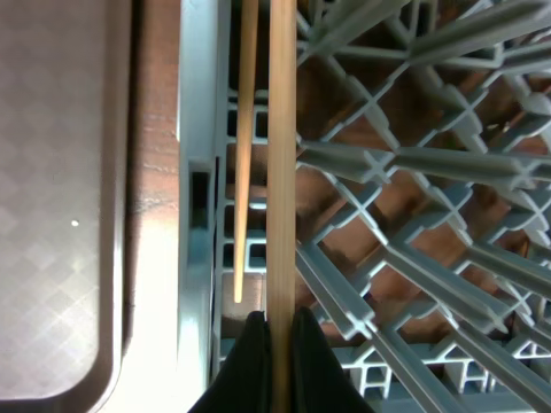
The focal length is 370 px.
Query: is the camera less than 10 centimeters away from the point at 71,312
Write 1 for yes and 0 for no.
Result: 0
